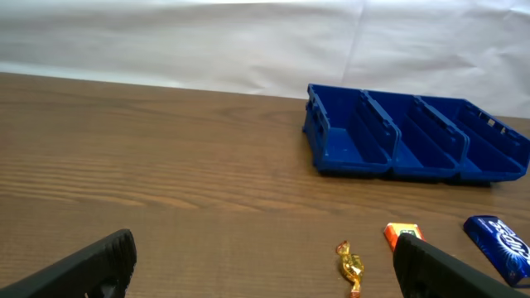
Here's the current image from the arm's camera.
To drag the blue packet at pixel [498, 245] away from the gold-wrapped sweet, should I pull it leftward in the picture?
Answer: no
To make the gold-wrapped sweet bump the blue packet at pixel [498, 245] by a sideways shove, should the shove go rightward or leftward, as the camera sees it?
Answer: rightward
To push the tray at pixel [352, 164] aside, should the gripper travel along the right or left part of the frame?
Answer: right
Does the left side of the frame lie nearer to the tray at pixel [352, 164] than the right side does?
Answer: no
